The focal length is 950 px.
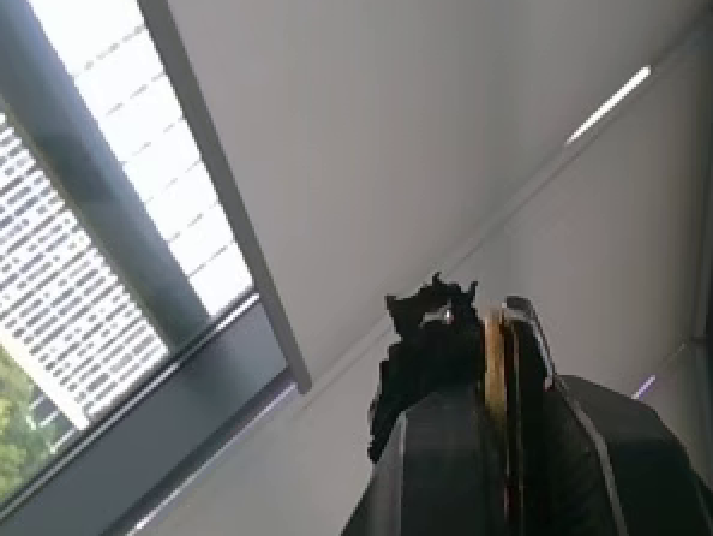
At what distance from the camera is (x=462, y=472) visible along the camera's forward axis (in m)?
0.07

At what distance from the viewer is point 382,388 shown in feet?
0.35

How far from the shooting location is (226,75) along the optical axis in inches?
38.90

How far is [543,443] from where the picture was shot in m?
0.09

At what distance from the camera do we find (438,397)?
0.305 ft

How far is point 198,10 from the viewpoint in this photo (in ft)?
3.10

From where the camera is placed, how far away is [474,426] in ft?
0.26
